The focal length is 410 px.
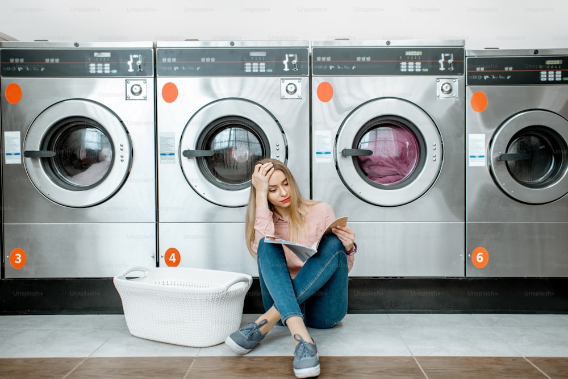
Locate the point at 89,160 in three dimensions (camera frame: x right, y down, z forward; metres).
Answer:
(-1.06, -0.16, 2.22)

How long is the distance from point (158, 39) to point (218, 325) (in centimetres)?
213

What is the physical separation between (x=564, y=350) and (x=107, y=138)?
2.39 m

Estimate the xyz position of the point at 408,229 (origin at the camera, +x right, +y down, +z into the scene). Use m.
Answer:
(0.67, 0.22, 2.21)

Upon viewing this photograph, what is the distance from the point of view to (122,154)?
2.18m

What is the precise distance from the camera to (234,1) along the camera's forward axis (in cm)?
292

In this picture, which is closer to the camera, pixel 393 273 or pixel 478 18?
pixel 393 273

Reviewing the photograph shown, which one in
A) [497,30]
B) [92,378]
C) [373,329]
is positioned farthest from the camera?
[497,30]

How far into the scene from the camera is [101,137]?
87.6 inches

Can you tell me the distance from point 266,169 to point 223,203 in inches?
19.7

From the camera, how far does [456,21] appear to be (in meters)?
2.93

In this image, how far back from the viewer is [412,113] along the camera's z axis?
2189 mm

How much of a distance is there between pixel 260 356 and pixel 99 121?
146 centimetres

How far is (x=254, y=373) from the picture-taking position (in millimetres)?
1497

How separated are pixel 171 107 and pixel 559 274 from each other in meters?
2.29

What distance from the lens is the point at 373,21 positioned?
2.92 meters

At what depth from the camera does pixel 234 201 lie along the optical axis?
85.7 inches

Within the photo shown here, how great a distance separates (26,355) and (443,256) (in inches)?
79.4

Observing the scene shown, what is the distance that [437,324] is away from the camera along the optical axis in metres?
2.05

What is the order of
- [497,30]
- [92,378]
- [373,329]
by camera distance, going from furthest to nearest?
[497,30] → [373,329] → [92,378]

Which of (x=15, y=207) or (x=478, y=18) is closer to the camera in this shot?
(x=15, y=207)

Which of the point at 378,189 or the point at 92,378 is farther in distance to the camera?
the point at 378,189

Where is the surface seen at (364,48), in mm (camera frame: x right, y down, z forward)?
(441, -771, 2221)
